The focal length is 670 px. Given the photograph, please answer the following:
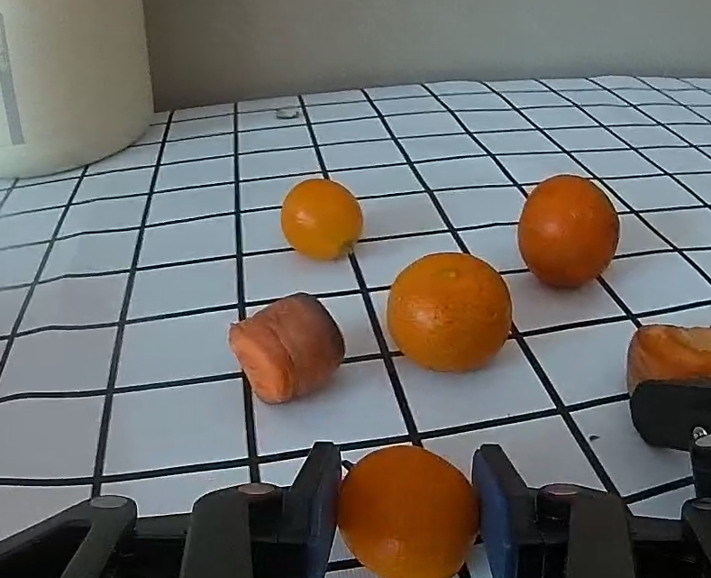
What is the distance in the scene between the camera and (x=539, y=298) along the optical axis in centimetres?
25.3

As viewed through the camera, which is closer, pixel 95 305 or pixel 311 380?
pixel 311 380

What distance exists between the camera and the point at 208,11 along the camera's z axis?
1.510ft

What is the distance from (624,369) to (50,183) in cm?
32.9

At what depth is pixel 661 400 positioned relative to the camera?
172 mm

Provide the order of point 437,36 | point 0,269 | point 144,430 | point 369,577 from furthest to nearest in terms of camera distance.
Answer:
point 437,36, point 0,269, point 144,430, point 369,577

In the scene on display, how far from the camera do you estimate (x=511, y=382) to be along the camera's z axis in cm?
21.2

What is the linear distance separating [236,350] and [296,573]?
107 millimetres

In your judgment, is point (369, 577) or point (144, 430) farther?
point (144, 430)

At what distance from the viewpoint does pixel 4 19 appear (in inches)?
12.79

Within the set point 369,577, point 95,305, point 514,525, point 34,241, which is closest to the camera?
point 514,525

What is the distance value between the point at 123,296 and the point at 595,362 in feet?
0.60

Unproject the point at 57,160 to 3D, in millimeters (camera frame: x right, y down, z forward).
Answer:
(-181, -77, 376)

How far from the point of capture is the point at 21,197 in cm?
35.8

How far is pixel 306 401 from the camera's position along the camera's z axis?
210 mm

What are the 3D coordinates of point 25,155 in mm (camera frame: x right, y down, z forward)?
(-200, -80, 367)

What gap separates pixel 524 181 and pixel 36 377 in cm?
25.2

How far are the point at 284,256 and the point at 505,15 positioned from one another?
32.8cm

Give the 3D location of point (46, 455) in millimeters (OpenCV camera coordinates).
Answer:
(-97, 51, 191)

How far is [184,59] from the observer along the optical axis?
0.47 metres

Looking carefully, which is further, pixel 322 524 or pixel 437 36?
pixel 437 36

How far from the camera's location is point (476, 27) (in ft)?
1.64

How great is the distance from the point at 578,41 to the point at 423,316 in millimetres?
414
